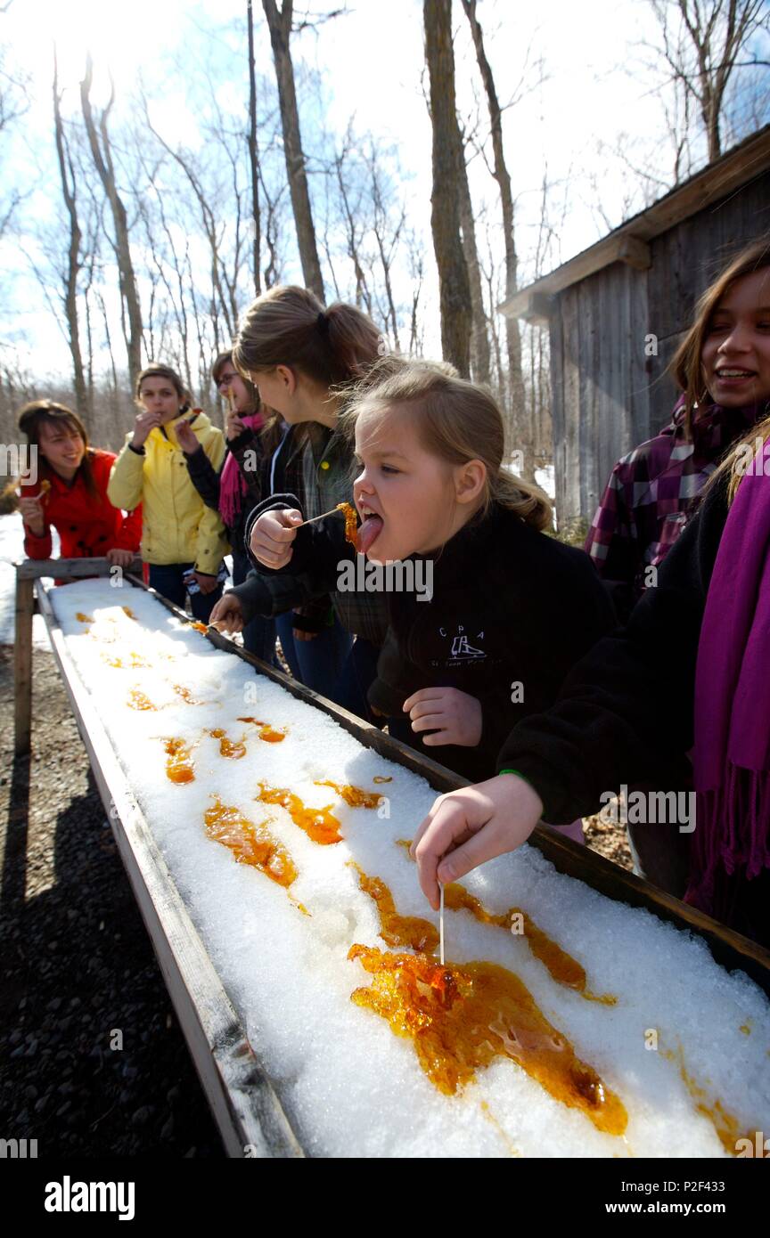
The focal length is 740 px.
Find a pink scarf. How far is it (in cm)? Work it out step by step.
Pixel: (235, 478)
Endpoints: (225, 523), (253, 412)
Size in pixels = √((253 - 225)² + (523 - 412)²) = 114 px
Real size ≈ 38.8 cm
Distance = focal length × real size / size in pixels = 740 × 38.8 / 114 = 251.9 cm
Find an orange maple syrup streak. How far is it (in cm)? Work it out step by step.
Pixel: (479, 1029)
Endpoints: (348, 957), (626, 1111)
Size in pixels = √((626 - 348)² + (1111 - 957)²) = 318 px
Real size ≈ 30.1 cm
Distance = focal length × real size / size in pixels = 740 × 30.1 / 318 = 70.0 cm
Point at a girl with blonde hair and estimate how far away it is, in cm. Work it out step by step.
Pixel: (467, 567)
Endpoints: (415, 362), (493, 771)
Size in pixels = √((493 - 415)² + (771 - 362)²) = 416 px
Real size ≈ 67.0 cm
Distance = focal length × real size / size in pixels = 740 × 67.0 / 416 = 119.2 cm
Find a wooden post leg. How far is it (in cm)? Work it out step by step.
Pixel: (24, 663)
Endpoints: (18, 572), (22, 755)
Size in pixels = √((22 - 18)² + (755 - 572)²) = 183 px
Real size ≈ 69.5 cm
Distance = focal length × real size / size in pixels = 740 × 69.5 / 183 = 281.0 cm
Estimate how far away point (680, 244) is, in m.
3.673
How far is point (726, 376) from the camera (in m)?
1.239
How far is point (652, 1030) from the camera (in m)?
0.672
